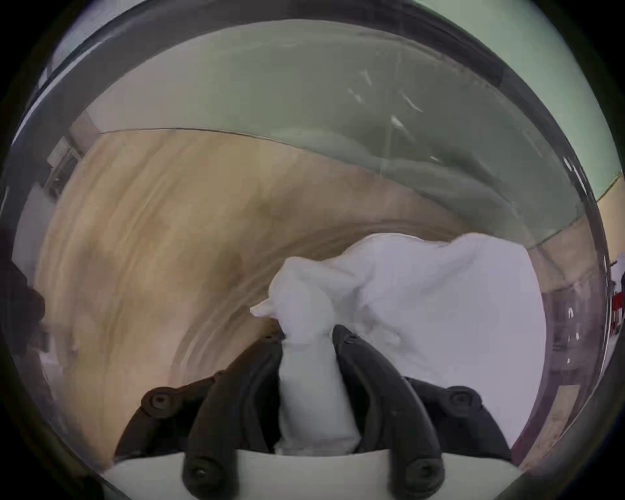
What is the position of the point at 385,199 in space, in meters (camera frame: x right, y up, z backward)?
(0.070, 0.049, -0.164)

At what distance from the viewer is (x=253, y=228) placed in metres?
0.147

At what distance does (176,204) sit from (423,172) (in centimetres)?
24.9

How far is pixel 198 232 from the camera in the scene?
0.471ft

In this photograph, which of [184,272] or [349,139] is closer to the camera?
[184,272]

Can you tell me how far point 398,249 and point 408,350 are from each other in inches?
2.95

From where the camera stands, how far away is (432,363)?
104 mm

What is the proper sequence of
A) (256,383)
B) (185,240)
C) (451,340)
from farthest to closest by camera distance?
(185,240) > (451,340) > (256,383)

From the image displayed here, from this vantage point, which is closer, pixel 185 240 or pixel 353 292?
pixel 353 292

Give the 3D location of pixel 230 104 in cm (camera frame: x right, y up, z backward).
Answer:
(-9.4, 16.6, -15.5)

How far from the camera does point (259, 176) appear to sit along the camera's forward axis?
166mm

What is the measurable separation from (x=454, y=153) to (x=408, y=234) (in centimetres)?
8.7

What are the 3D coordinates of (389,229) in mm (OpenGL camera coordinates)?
(67, 19, -152)

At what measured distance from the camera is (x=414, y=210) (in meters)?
0.162

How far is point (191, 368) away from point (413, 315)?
0.176 meters

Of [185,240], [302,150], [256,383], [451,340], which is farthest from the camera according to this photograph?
[302,150]

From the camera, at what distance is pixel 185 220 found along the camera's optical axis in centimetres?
14.7

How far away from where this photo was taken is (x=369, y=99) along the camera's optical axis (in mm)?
111

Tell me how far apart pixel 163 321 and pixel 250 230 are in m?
0.111

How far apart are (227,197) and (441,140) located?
19.8cm

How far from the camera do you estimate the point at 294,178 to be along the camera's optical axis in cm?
16.7

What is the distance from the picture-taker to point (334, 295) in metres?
0.112

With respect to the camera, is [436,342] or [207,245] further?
[207,245]
